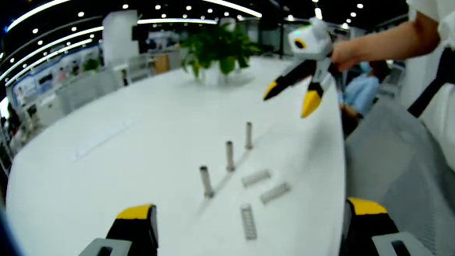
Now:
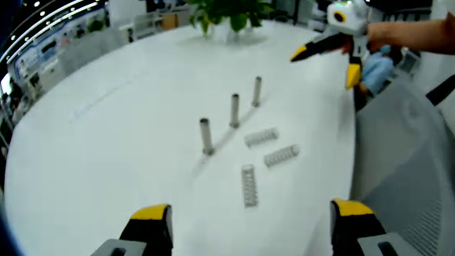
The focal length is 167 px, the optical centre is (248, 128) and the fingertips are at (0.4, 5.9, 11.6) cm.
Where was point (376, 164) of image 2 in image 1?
[370, 187]
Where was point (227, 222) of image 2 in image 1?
[231, 254]
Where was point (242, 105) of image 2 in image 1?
[236, 151]
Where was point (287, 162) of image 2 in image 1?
[281, 197]
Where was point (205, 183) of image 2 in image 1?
[208, 222]
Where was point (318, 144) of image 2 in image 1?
[308, 178]
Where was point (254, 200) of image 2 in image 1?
[254, 234]
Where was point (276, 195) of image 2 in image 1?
[274, 228]
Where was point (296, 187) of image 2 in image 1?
[291, 219]
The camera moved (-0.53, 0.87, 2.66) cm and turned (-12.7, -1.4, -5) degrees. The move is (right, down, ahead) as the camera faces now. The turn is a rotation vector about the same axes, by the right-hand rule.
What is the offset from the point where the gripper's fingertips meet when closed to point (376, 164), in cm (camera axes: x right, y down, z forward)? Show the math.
Match in image 1: (370, 187)
Lens distortion: too large to triangulate
Depth by eye ≈ 22.2 cm
Right of the camera ≈ 22.2 cm
Down from the camera ≈ 6.3 cm
From the fingertips = (right, down, depth) - fingertips = (22.2, 6.3, 22.2) - (0.4, 5.9, 11.6) = (21.8, 0.4, 10.6) cm
Between the fingers? no
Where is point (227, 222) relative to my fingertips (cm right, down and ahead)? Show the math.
Match in image 1: (231, 254)
Lens distortion: too large to triangulate
Depth by eye ≈ 15.9 cm
Right of the camera ≈ -2.2 cm
Down from the camera ≈ 10.2 cm
From the fingertips = (right, down, depth) - fingertips = (-2.2, 10.2, 15.9) - (0.4, 5.9, 11.6) = (-2.6, 4.3, 4.3) cm
Between the fingers? no
